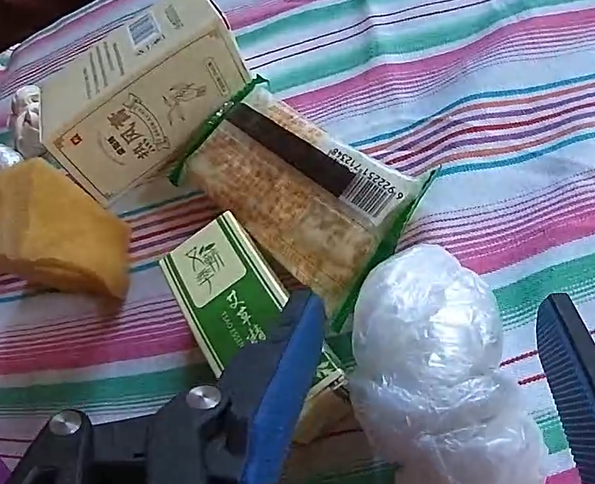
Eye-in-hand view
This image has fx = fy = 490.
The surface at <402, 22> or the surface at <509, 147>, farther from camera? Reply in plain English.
Of the surface at <402, 22> and the surface at <509, 147>, the more remote from the camera is the surface at <402, 22>.
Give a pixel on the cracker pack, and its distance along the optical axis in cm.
<303, 191>, 16 centimeters
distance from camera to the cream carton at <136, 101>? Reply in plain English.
The depth of the cream carton at <136, 101> is 20 centimeters.
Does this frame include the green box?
yes
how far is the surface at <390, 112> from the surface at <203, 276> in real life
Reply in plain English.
The actual distance between the surface at <203, 276> and the surface at <390, 112> is close to 10 centimeters.
